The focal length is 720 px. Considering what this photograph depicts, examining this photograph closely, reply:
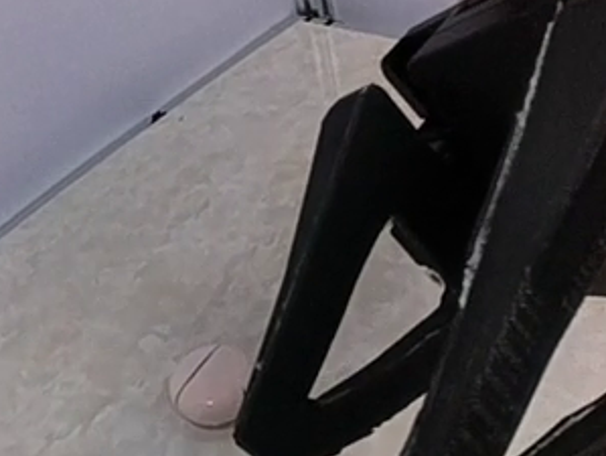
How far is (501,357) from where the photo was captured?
7.8cm

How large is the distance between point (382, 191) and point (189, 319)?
0.325 m

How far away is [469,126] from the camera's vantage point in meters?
0.140

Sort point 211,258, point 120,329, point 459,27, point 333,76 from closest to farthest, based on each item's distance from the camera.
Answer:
point 459,27 < point 120,329 < point 211,258 < point 333,76

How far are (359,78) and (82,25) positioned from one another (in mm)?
253

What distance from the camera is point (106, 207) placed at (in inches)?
21.82

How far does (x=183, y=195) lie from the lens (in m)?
0.548

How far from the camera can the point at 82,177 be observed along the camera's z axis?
2.020 feet

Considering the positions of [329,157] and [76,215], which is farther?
[76,215]

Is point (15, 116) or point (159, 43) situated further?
point (159, 43)

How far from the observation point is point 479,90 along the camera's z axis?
129mm

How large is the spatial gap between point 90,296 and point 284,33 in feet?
1.258

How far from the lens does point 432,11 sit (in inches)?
28.77

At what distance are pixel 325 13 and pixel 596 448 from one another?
0.785 metres

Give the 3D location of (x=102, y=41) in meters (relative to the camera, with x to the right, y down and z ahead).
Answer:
(-0.180, -0.171, 0.620)

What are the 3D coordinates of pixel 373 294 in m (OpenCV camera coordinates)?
(0.044, 0.041, 0.436)

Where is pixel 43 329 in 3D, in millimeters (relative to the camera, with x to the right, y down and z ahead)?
(-176, 69, 462)

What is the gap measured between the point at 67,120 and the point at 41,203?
8.1 centimetres

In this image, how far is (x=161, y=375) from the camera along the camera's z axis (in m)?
0.415

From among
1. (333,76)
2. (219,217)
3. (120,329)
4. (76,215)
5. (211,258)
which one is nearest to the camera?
(120,329)

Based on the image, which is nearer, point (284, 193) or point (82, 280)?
point (82, 280)

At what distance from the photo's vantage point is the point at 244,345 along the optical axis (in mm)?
423

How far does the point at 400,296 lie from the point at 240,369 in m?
0.106
